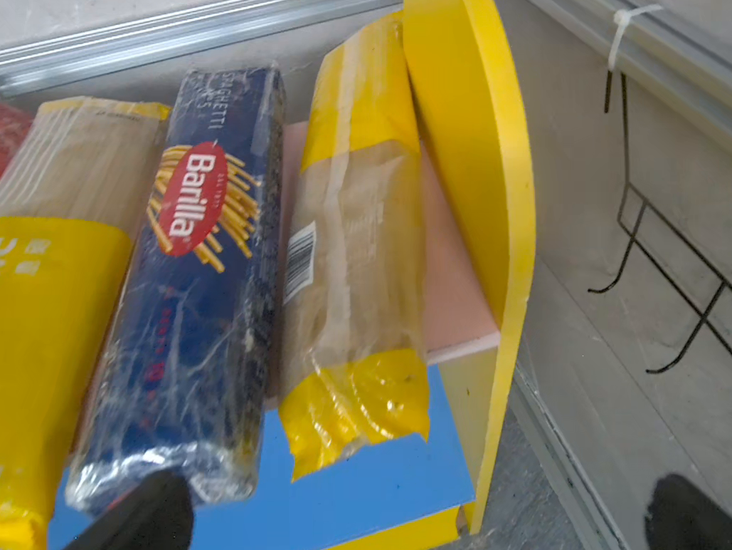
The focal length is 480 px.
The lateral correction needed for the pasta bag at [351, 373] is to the left.
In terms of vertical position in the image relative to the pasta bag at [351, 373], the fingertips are further down.
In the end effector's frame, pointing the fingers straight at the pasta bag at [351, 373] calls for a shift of 0.026 m left and 0.048 m down.
